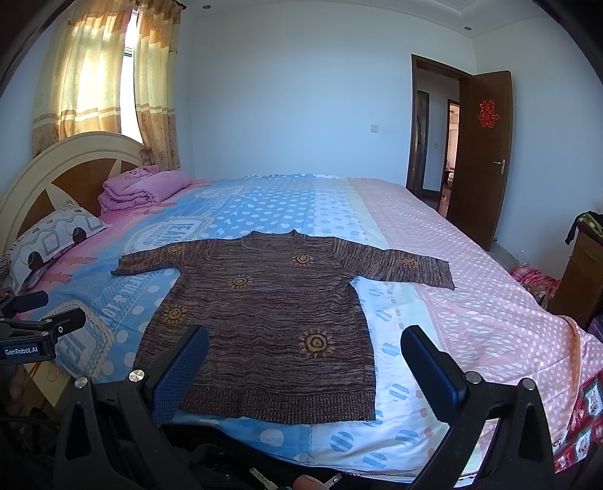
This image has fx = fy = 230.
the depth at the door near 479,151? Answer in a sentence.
Looking through the camera, the door near 479,151 is about 1.68 m away.

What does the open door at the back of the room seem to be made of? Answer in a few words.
Dark brown wood

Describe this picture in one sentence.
A brown patterned sweater is laid out flat on a bed in a bedroom, with black robot grippers in the foreground and an open door at the back.

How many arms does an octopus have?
An octopus has eight arms.

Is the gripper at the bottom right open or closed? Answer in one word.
Open

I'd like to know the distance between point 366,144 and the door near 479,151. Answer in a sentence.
The estimated distance from the door near 479,151 to point 366,144 is 1.24 m.

